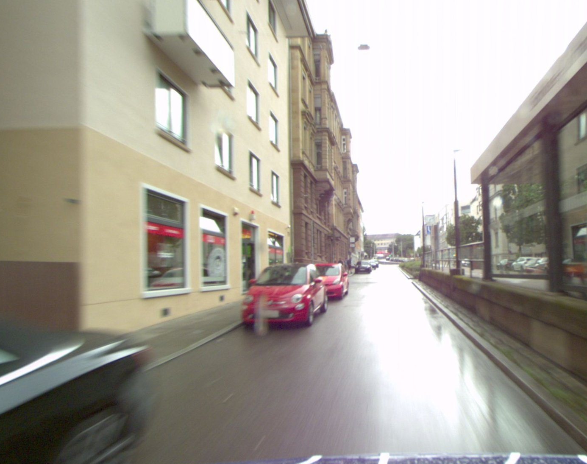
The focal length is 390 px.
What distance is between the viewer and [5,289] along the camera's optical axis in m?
6.70

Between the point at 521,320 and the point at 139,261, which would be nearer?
the point at 521,320

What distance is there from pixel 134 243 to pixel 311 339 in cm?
443

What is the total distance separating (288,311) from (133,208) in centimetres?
406

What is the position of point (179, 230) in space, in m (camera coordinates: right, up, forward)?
(-2.84, -0.01, 11.47)

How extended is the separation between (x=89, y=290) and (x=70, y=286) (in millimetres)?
462

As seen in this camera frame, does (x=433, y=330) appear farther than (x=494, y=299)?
Yes

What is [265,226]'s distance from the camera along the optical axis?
728 inches

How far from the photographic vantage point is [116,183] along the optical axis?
9.17m

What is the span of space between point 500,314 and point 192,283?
27.8 feet

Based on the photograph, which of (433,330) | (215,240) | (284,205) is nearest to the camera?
(433,330)

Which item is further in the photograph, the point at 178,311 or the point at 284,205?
the point at 284,205

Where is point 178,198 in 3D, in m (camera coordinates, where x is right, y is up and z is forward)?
(-2.84, 0.85, 11.42)

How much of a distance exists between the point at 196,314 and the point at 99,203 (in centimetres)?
451

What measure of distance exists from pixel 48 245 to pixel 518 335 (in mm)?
8409

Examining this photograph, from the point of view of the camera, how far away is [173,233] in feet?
36.8

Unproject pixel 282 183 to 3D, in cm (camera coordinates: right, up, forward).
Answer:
(-26, 255, 2178)

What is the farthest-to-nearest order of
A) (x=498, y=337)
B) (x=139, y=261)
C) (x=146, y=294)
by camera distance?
(x=146, y=294) → (x=139, y=261) → (x=498, y=337)

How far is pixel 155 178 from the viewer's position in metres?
10.5

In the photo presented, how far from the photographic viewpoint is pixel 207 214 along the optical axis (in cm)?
1311

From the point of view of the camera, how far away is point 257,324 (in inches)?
348

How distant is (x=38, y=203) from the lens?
327 inches

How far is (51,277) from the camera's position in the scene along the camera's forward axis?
747cm
